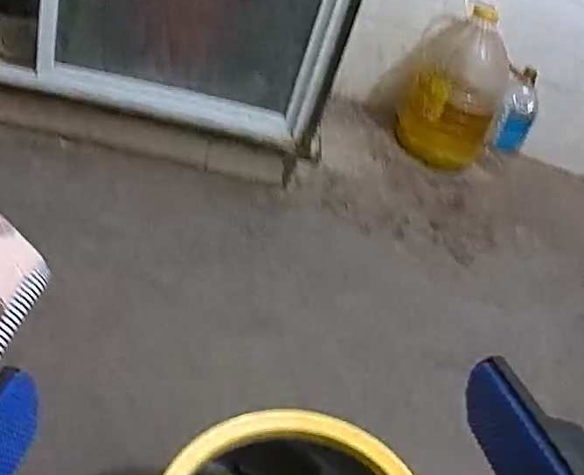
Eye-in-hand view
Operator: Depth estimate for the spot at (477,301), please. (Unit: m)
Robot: 1.158 m.
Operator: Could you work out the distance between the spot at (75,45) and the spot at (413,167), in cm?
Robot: 96.3 cm.
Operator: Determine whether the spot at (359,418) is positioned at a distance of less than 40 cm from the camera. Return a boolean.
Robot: False
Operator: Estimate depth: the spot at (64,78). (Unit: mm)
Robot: 1069 mm.
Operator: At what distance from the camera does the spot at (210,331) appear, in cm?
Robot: 90.6 cm.
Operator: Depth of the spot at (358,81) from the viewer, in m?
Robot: 1.659 m.
